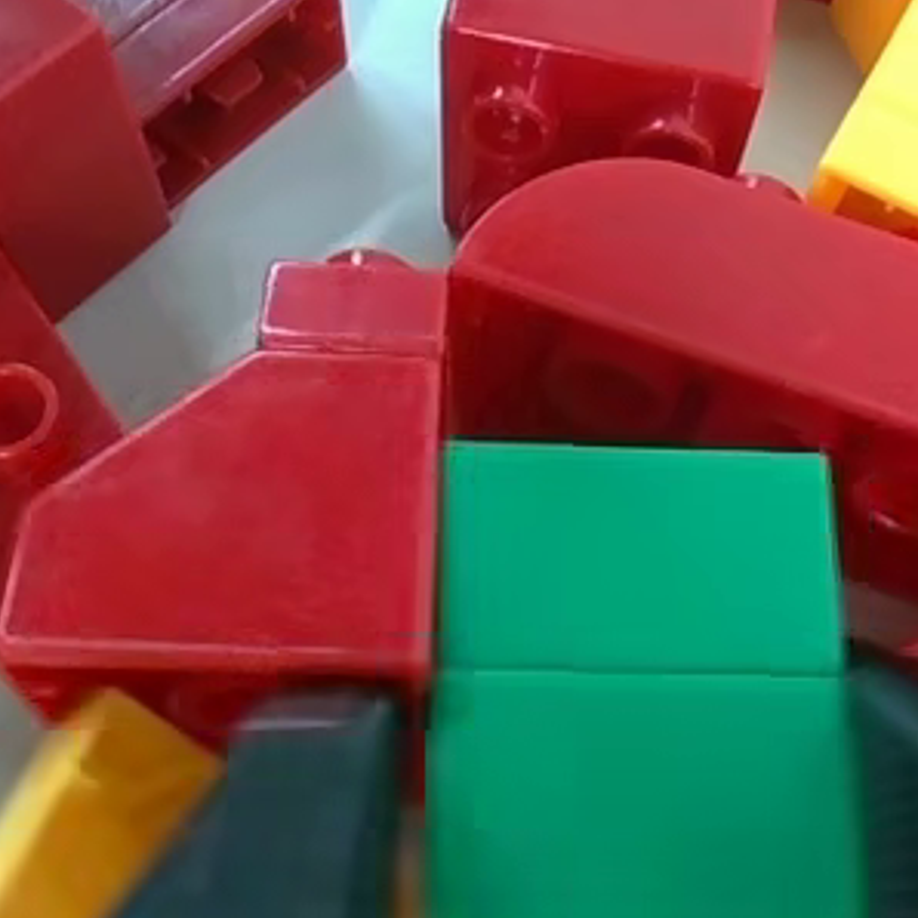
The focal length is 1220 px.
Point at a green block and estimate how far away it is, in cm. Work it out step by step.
Location: (589, 559)
Opposite edges: (443, 556), (837, 563)
Span in pixels = sqrt((837 - 443)^2 + (563 - 556)^2) = 394 px
Physical span: about 3.0 cm
Depth = focal length * physical span / span in pixels = 1220 * 3.0 / 394 = 9.3 cm
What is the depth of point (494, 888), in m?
0.082
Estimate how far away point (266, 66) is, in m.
0.134
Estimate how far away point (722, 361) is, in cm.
9.6
